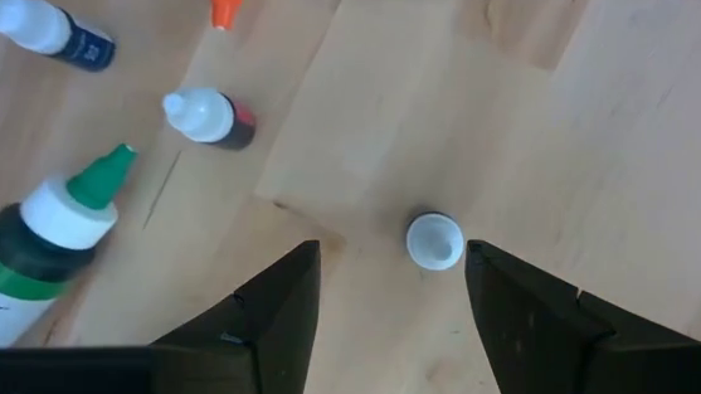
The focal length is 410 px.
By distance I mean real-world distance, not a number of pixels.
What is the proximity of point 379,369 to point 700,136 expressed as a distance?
0.500 feet

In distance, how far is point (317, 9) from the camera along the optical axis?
0.162 m

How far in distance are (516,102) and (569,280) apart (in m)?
0.072

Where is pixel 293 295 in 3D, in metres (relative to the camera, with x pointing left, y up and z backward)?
(0.010, -0.018, -0.076)

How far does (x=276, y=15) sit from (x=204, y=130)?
62 millimetres

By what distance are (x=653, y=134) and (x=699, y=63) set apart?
31mm

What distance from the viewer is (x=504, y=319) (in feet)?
0.275

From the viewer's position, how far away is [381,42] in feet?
0.526

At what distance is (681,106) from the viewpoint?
15.0 centimetres

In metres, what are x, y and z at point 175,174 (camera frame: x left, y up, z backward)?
(0.071, 0.009, -0.170)

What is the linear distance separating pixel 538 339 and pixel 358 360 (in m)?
0.105

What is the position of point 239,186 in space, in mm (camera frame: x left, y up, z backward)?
(45, 4, -167)

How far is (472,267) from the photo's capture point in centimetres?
10.0

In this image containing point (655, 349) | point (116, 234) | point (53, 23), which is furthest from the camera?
point (116, 234)

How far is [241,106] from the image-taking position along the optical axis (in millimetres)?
157

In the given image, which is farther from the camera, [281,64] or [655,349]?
[281,64]

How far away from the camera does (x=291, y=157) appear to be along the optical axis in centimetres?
16.5

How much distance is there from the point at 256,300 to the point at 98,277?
0.136 metres

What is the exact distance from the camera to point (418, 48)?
0.159 metres

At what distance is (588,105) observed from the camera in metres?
0.153

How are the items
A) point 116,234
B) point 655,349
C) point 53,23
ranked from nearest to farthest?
point 655,349, point 53,23, point 116,234

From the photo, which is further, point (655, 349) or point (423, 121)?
point (423, 121)

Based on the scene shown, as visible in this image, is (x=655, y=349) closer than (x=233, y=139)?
Yes
